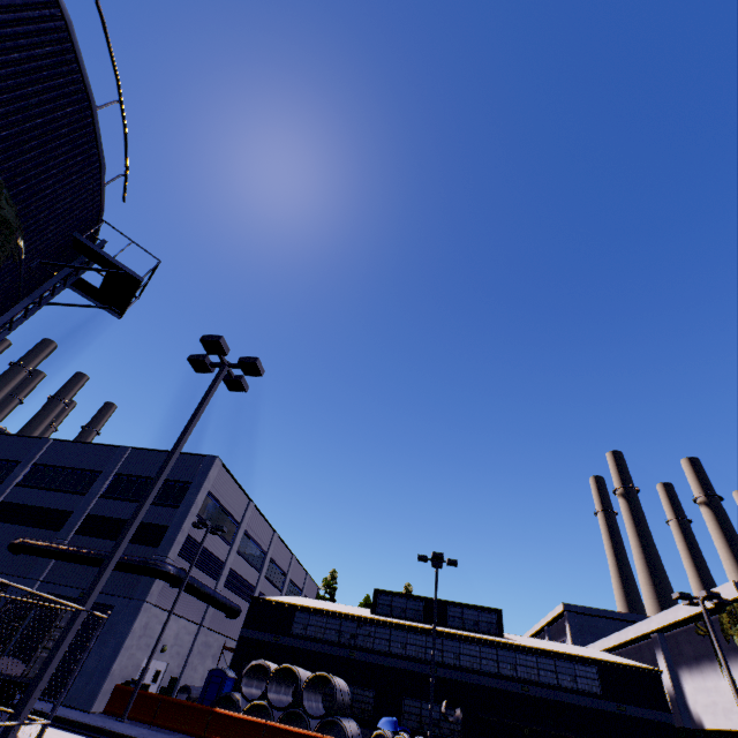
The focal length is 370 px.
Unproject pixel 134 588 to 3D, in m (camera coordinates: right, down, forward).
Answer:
(-14.80, 13.85, 23.27)

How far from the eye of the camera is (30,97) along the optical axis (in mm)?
7562

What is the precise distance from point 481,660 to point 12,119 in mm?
35648

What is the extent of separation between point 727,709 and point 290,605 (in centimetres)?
2818

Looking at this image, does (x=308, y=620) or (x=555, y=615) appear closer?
(x=308, y=620)

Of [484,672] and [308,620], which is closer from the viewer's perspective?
[484,672]

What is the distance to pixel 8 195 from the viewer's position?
763 cm

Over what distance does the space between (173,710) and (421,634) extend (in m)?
16.7

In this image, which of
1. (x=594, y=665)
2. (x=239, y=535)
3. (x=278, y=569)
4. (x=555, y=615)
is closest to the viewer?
(x=594, y=665)

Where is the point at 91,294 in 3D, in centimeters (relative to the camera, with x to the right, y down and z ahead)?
(-921, -247, 1226)

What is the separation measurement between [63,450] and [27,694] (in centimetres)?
3198

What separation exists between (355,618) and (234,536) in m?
12.4

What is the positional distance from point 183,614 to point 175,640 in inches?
61.6

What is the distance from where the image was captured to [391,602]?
32.2 metres

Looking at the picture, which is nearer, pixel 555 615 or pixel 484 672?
pixel 484 672

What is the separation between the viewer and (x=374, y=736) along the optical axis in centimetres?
2039

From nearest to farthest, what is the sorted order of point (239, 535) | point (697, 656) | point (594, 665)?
point (697, 656) → point (594, 665) → point (239, 535)

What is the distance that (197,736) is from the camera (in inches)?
734

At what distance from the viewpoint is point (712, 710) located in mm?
21922

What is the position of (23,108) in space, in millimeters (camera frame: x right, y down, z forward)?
(-7009, -5277, 7488)

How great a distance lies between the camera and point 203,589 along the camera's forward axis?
85.7 ft

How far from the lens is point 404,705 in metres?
25.3

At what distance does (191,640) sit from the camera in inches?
1084
